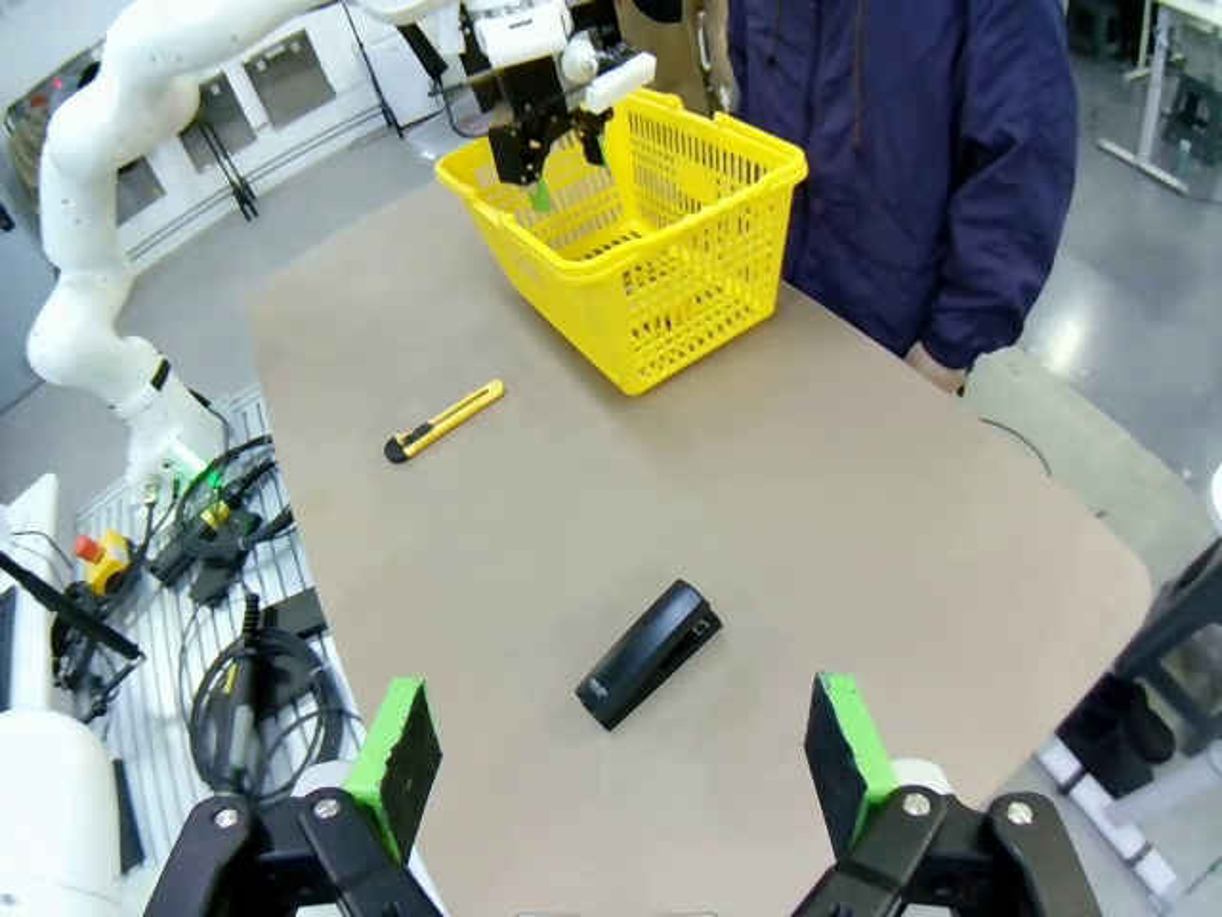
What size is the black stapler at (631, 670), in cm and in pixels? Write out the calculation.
True size ≈ 11.4 cm
Opposite edges: (589, 712), (703, 599)
Size in pixels = √((703 - 589)² + (712 - 599)²) = 161 px
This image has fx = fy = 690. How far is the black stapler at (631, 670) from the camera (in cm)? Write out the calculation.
Distance = focal length × true size / size in pixels = 690 × 11.4 / 161 = 48.9 cm
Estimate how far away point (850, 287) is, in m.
0.808
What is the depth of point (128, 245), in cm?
335.7
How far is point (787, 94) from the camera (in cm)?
72.7
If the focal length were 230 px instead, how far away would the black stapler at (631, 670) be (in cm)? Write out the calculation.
Distance = focal length × true size / size in pixels = 230 × 11.4 / 161 = 16.3 cm
